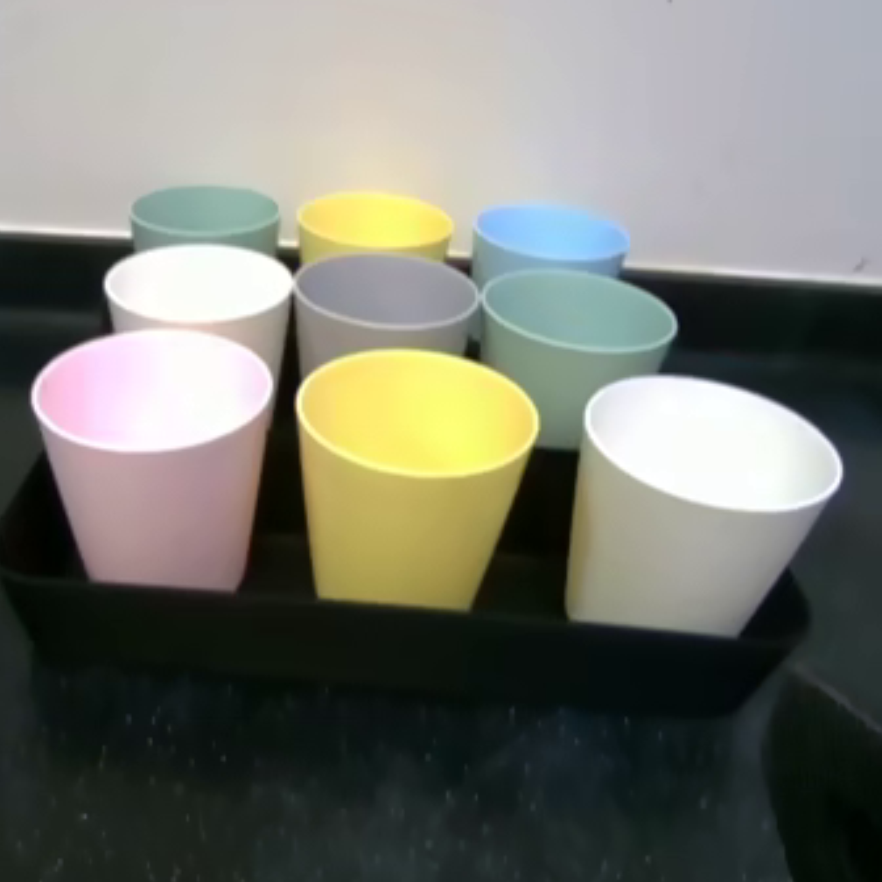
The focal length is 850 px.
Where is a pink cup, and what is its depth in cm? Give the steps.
Location: (153, 455)
Opposite edges: (46, 449), (261, 464)
Size in pixels = √((261 − 46)² + (464 − 449)²) = 216 px
Real size ≈ 6.7 cm
Distance from the camera = focal length × real size / size in pixels = 850 × 6.7 / 216 = 26.4 cm
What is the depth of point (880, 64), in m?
0.418
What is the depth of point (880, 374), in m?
0.485
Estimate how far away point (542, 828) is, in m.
0.244
